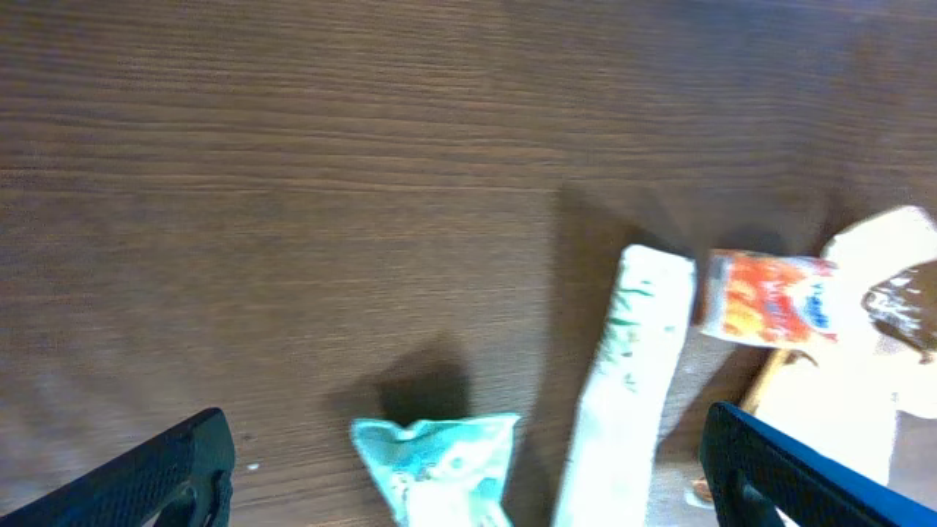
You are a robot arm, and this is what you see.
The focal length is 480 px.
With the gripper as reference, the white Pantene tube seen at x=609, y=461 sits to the right.
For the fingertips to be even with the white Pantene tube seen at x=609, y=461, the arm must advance 4.4 in.
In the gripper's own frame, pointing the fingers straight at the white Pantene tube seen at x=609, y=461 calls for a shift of 3.0 in to the right and 5.4 in down.
